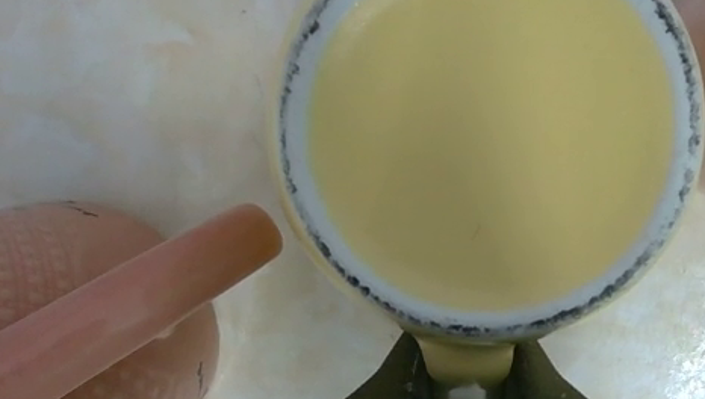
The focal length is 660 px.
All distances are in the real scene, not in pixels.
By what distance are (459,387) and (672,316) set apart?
0.102 meters

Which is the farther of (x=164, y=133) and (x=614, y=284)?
(x=164, y=133)

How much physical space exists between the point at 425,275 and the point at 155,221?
5.00 inches

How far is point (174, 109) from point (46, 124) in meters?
0.036

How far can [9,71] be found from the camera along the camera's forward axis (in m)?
0.201

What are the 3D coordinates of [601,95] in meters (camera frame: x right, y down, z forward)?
(0.034, -0.014, 0.086)

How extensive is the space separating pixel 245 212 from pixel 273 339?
6.1 cm

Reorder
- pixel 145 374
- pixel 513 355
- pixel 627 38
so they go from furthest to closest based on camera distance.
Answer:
pixel 145 374 > pixel 513 355 > pixel 627 38

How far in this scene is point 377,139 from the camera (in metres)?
0.091

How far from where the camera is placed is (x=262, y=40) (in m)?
0.191

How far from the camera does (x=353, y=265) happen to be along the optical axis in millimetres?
92

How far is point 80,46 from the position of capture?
19.8 centimetres

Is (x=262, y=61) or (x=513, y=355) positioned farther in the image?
(x=262, y=61)

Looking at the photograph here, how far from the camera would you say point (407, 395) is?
0.316 ft

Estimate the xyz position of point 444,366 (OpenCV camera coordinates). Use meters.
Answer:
(0.016, 0.029, 0.110)

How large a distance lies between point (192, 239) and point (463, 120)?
70 mm

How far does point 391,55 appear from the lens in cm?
9.0

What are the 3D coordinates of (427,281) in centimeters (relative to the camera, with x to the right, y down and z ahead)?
(1.1, 1.2, 9.1)

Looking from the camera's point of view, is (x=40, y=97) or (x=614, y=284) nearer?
(x=614, y=284)

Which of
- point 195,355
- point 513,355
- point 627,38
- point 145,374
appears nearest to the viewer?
point 627,38

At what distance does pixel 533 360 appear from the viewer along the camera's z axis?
0.109 m

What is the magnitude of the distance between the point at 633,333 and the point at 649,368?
0.041 ft

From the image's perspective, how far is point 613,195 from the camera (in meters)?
0.086
